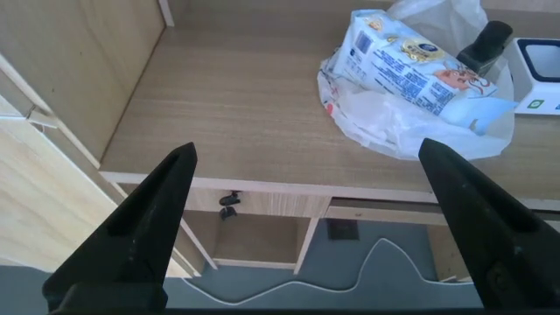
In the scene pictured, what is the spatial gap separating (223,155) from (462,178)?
1.078 ft

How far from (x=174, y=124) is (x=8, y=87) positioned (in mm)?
186

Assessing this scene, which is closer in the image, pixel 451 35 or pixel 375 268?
pixel 451 35

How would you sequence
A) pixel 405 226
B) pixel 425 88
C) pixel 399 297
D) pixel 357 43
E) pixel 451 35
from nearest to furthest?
pixel 425 88 → pixel 357 43 → pixel 451 35 → pixel 399 297 → pixel 405 226

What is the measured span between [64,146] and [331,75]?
378mm

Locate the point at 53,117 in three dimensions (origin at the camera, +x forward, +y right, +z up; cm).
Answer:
(30.4, -25.0, 5.3)

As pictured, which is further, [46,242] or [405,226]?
[405,226]

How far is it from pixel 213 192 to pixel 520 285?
1.285 ft

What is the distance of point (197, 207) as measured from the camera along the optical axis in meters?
0.492

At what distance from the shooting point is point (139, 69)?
46.5cm

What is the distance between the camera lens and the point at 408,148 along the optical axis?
14.14 inches

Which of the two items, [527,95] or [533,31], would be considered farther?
[533,31]

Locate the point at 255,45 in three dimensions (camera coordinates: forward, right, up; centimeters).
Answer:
(52.6, -5.3, 22.5)

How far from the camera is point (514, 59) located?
449 mm

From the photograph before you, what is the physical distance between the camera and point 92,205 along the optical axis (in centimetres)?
45.0

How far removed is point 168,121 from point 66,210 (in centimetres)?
24.3

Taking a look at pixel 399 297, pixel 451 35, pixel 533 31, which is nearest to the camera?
pixel 451 35

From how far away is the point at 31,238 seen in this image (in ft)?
1.978

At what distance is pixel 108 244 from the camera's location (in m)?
0.078

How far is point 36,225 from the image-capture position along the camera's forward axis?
1.753 ft

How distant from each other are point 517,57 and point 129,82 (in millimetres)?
604

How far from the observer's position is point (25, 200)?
17.39 inches

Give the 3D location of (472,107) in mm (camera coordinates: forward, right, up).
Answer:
(347, 229, 72)
